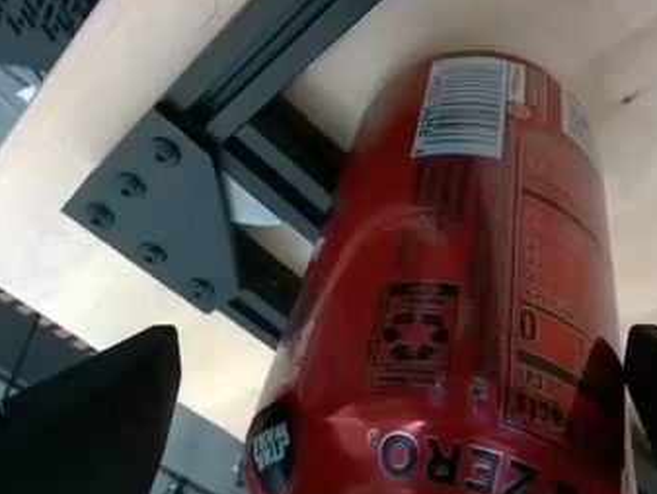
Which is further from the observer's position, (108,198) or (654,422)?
(108,198)

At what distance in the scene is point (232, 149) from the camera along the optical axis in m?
0.167

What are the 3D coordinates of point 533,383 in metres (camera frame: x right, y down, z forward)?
(0.030, 0.020, 0.090)

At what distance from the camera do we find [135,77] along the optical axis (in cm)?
17.8

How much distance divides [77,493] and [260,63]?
0.110 m

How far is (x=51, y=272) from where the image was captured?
0.785ft

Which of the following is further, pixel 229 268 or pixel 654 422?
pixel 229 268

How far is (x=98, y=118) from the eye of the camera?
191mm

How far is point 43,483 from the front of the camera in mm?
68

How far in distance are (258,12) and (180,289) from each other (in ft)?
0.300

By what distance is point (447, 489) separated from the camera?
0.082m

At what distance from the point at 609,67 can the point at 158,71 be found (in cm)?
12.3

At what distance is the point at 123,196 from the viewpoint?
0.589 feet

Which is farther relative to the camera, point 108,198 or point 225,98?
point 108,198

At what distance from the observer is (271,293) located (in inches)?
7.94

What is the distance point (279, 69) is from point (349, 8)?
0.074 feet

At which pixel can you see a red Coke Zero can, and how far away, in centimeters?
[466,317], 9.7 centimeters

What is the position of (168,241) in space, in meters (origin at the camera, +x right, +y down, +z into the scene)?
(-0.047, -0.002, 0.188)
